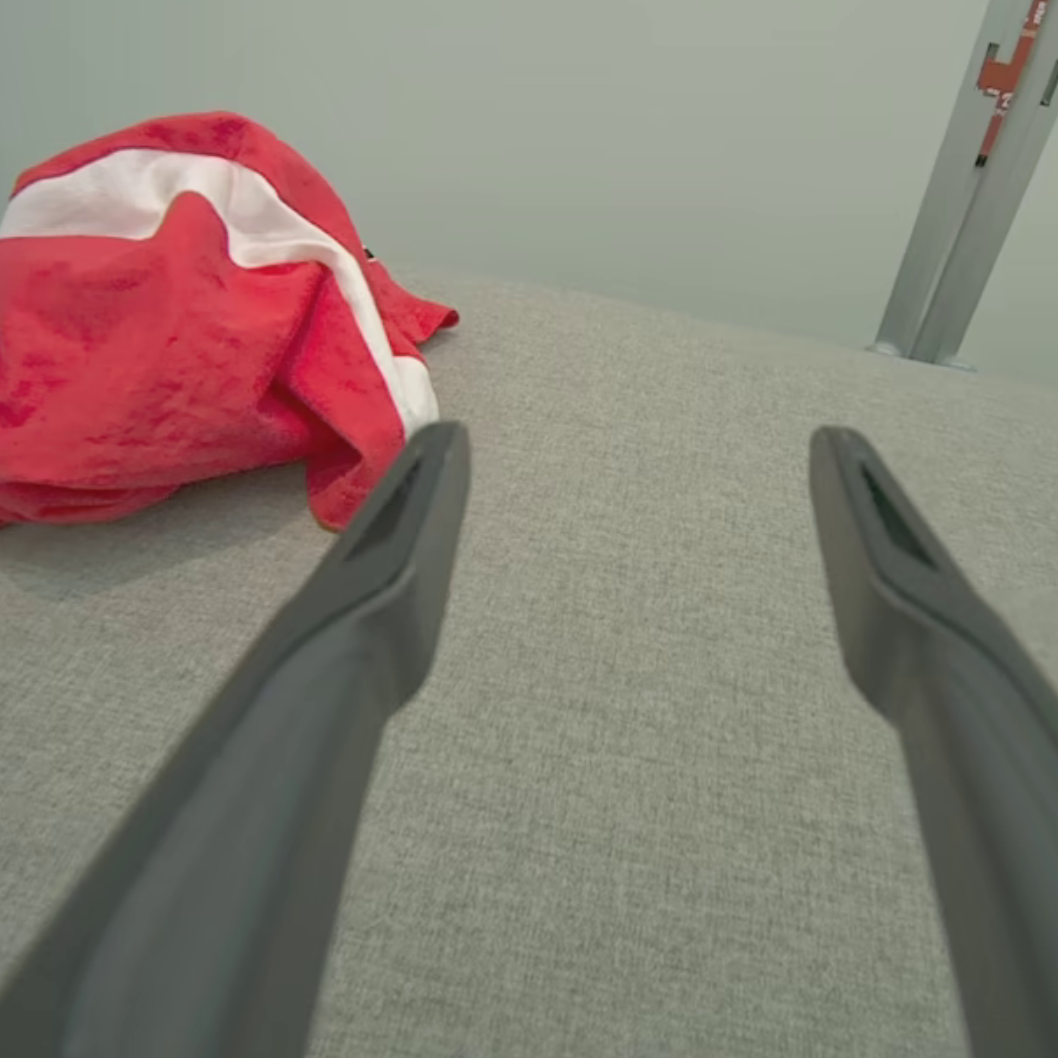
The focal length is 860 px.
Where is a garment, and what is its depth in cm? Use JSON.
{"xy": [179, 350], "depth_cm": 23.9}
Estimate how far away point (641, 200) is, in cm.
74.4
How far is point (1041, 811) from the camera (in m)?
0.061
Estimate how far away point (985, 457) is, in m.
0.370
